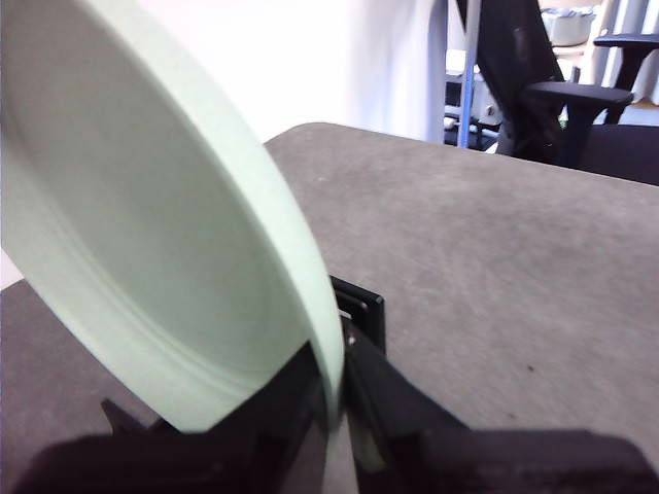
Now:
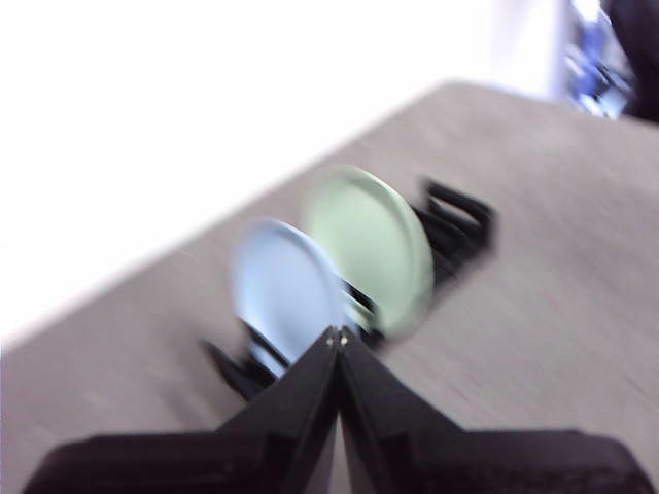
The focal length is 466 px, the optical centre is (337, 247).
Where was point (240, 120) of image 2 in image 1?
out of view
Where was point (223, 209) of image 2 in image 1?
out of view
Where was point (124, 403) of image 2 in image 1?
out of view
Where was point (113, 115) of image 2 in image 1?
out of view
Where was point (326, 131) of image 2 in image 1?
hidden
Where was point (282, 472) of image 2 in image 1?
on the gripper
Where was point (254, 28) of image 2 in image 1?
out of view
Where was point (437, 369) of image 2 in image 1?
out of view
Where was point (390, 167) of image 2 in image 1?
hidden
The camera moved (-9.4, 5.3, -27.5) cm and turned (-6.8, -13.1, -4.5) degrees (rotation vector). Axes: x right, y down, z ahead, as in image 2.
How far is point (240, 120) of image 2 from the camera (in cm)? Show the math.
In image 1: out of view, so can't triangulate
Depth ≈ 81.0 cm
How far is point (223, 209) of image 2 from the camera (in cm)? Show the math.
In image 1: out of view, so can't triangulate
Depth ≈ 86.1 cm
